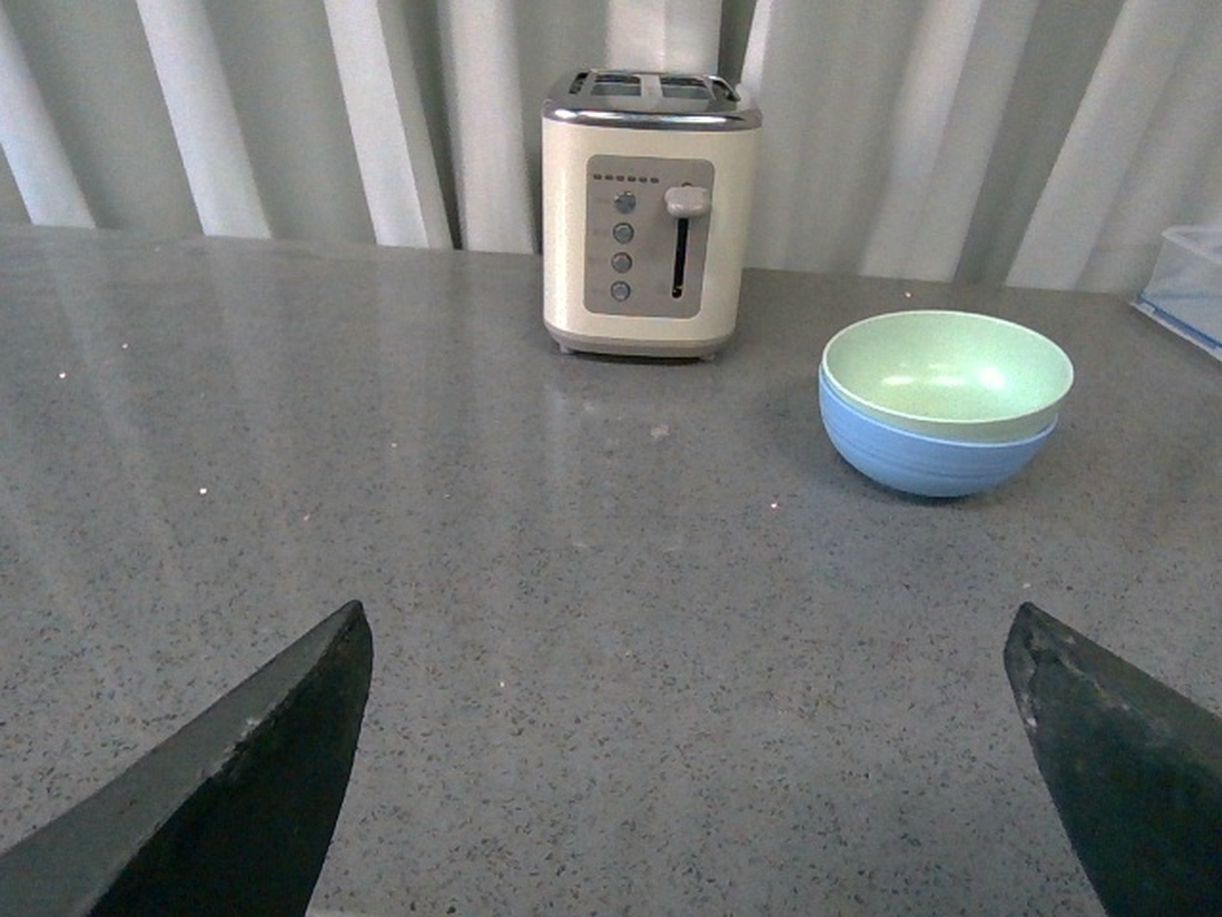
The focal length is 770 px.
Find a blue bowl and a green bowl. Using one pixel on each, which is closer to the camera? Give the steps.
Blue bowl: at (930, 455), depth: about 40.8 cm
Green bowl: at (948, 373), depth: about 50.3 cm
Comparison: 40.8 < 50.3
Answer: blue bowl
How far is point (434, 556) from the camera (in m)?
0.39
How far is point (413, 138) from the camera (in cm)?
75.1
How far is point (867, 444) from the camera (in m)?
0.43
